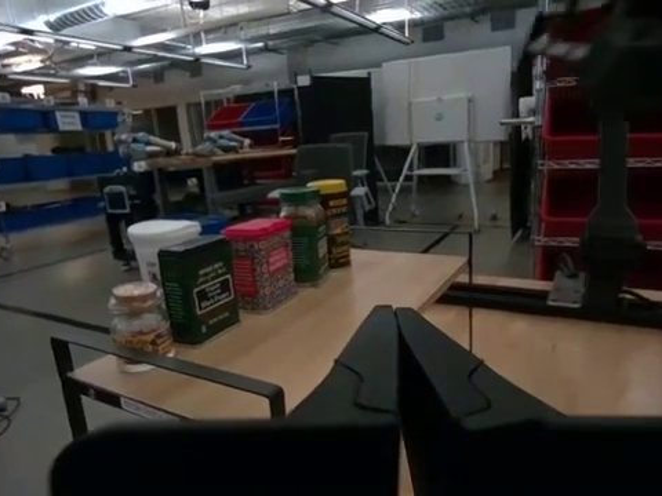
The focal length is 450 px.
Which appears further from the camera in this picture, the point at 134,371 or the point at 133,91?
the point at 133,91

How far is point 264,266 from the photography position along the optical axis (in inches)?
16.73

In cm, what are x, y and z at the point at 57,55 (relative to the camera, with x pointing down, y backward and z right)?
(-234.9, -566.1, -333.3)

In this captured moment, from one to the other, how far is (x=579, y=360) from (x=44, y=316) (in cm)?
346.8

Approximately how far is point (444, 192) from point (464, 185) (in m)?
0.222

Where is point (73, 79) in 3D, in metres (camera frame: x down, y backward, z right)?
(-2.005, -5.492, -3.044)

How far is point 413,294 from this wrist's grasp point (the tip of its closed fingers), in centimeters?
35.7

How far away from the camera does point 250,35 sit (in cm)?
562.8

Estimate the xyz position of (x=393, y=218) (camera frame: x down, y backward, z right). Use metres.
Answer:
(-0.327, -4.932, 0.703)

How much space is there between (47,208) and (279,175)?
2.930 meters

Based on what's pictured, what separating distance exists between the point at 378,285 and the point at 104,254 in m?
4.721

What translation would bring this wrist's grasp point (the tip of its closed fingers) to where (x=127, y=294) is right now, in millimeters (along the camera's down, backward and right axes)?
(14, -224, -164)

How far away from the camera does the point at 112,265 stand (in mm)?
4221

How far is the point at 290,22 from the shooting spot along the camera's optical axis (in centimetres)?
549.4

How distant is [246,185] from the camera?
4001mm

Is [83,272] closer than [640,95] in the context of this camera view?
No

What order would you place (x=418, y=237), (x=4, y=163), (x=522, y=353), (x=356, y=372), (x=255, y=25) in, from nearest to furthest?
(x=356, y=372)
(x=522, y=353)
(x=418, y=237)
(x=4, y=163)
(x=255, y=25)

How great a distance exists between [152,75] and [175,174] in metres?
2.723

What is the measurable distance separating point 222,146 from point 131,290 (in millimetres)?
3772

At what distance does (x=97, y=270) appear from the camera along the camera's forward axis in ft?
13.543

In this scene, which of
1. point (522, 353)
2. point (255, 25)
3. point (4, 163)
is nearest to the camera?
point (522, 353)

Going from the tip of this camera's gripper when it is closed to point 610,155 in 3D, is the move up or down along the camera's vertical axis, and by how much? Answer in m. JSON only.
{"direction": "up", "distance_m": 0.162}

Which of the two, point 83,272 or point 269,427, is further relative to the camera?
point 83,272

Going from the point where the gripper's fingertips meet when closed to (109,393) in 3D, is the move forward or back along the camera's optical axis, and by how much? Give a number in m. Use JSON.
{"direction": "forward", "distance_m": 0.208}

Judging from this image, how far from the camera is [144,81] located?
5.787 m

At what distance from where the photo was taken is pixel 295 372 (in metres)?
0.321

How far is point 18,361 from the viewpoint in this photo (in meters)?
2.510
